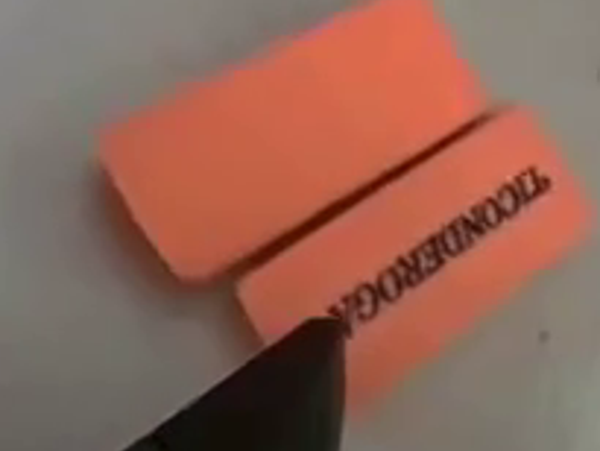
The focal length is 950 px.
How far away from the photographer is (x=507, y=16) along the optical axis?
0.15 meters

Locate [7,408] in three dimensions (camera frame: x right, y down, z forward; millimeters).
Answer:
(-32, 20, 110)

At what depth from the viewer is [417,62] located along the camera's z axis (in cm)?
12.7

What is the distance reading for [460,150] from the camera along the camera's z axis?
0.411ft

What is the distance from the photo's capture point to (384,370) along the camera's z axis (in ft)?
0.38

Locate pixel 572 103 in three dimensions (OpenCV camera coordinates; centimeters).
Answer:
(4.4, -2.0, 15.0)

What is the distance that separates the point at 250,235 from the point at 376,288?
17 millimetres

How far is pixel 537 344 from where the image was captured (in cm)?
13.6

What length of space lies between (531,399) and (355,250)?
0.125ft

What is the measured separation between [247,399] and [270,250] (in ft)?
0.12

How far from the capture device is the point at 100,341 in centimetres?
11.6

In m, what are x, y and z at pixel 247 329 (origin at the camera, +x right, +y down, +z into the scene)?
(-0.006, 0.013, 0.122)

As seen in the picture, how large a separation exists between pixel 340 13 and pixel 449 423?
61 millimetres

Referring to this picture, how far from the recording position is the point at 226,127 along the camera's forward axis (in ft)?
0.38

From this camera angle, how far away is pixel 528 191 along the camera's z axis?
0.13 meters

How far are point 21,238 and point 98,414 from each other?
2.2 centimetres

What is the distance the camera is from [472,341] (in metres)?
0.13
